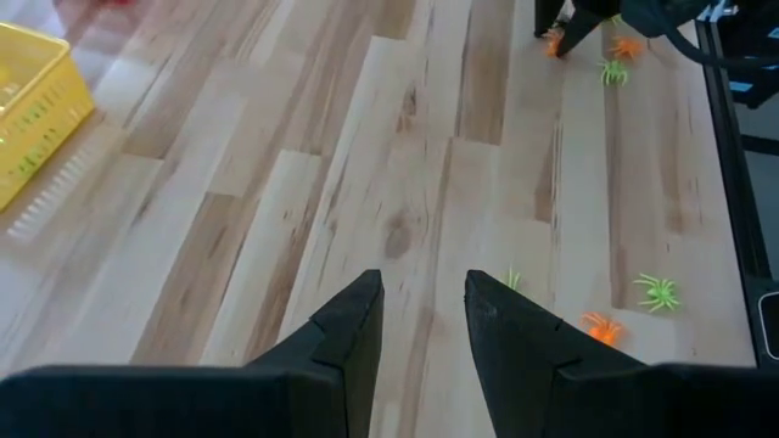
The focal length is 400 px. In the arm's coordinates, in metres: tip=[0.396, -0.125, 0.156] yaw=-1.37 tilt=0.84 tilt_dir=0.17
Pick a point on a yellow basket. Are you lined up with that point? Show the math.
Yellow basket: at (46, 104)
Going straight down, the gripper lands at: (401, 370)
Offset right in the image ≈ -0.262 m
Offset up in the image ≈ 0.180 m
Image right, in the arm's axes = (cos(yaw), sin(yaw)) = (cos(-1.37), sin(-1.37)) = (0.199, -0.980)
Image up, in the arm's axes = (-sin(yaw), cos(yaw)) = (0.980, 0.199)
Move = offset right * image right + offset up * image up = -0.262 * (0.199, -0.980) + 0.180 * (0.980, 0.199) = (0.124, 0.293) m
New position = tip + move = (0.396, -0.125) + (0.124, 0.293) = (0.520, 0.168) m
Distance to move = sqrt(0.124^2 + 0.293^2) = 0.318 m
Lined up (within 0.02 m)? 0.318 >= 0.02, so no
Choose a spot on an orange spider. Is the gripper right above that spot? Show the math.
Orange spider: at (601, 326)
Going straight down, the gripper lands at: (401, 370)
Offset right in the image ≈ 0.137 m
Offset up in the image ≈ 0.027 m
Image right, in the arm's axes = (cos(yaw), sin(yaw)) = (cos(-1.37), sin(-1.37)) = (0.199, -0.980)
Image up, in the arm's axes = (-sin(yaw), cos(yaw)) = (0.980, 0.199)
Move = offset right * image right + offset up * image up = 0.137 * (0.199, -0.980) + 0.027 * (0.980, 0.199) = (0.054, -0.129) m
New position = tip + move = (0.396, -0.125) + (0.054, -0.129) = (0.450, -0.254) m
Distance to move = sqrt(0.054^2 + (-0.129)^2) = 0.140 m
Lined up (within 0.02 m)? 0.140 >= 0.02, so no
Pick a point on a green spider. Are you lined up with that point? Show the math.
Green spider: at (661, 291)
Going straight down, the gripper lands at: (401, 370)
Offset right in the image ≈ 0.186 m
Offset up in the image ≈ 0.052 m
Image right, in the arm's axes = (cos(yaw), sin(yaw)) = (cos(-1.37), sin(-1.37)) = (0.199, -0.980)
Image up, in the arm's axes = (-sin(yaw), cos(yaw)) = (0.980, 0.199)
Move = offset right * image right + offset up * image up = 0.186 * (0.199, -0.980) + 0.052 * (0.980, 0.199) = (0.088, -0.172) m
New position = tip + move = (0.396, -0.125) + (0.088, -0.172) = (0.484, -0.297) m
Distance to move = sqrt(0.088^2 + (-0.172)^2) = 0.193 m
Lined up (within 0.02 m)? 0.193 >= 0.02, so no
